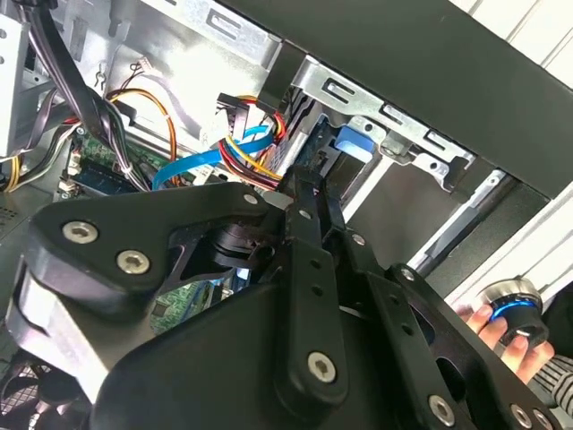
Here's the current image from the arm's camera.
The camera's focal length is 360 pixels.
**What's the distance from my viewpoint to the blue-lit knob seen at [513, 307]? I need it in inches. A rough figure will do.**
15

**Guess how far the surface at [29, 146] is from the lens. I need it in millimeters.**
230

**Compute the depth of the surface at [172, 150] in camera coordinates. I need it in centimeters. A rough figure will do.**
29

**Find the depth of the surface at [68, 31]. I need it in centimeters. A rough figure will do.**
22

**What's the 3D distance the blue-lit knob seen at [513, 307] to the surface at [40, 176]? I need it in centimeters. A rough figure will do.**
50

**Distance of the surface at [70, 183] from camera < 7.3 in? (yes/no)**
No

